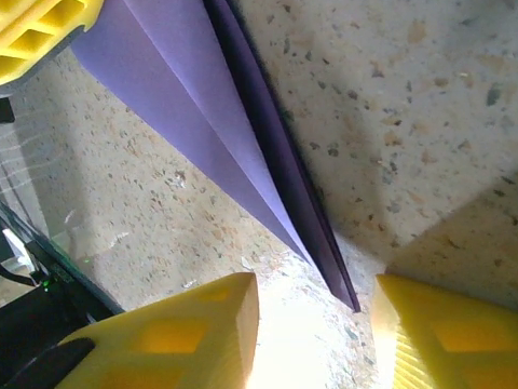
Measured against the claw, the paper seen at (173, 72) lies left.
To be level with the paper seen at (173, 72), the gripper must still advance 0.038 m.
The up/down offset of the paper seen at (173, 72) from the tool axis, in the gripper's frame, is 0.038 m up.
